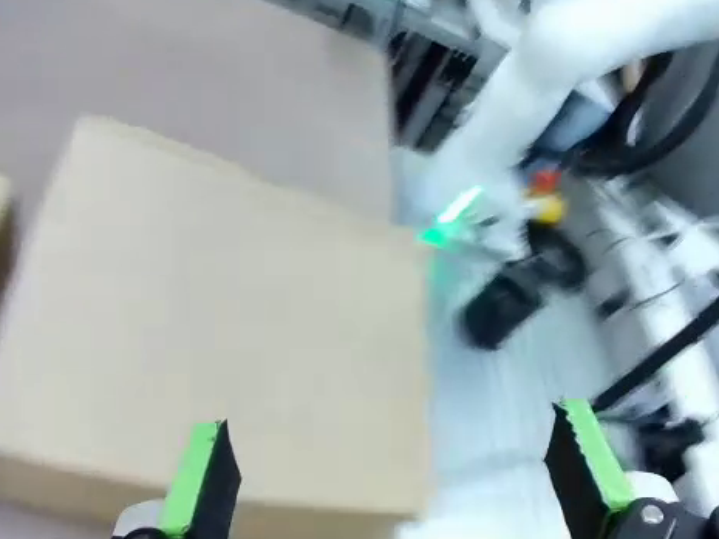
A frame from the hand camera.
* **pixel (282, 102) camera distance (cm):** 65.0
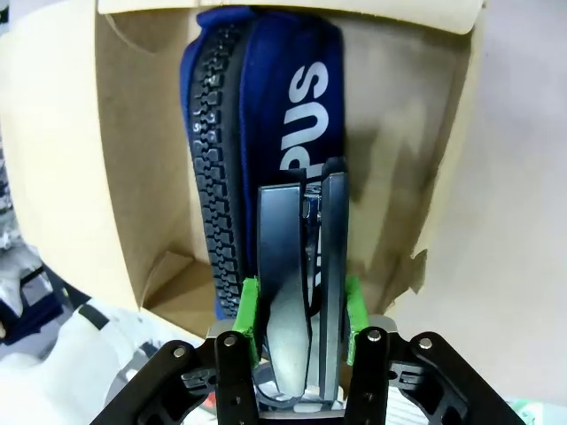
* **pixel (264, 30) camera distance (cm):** 12.3
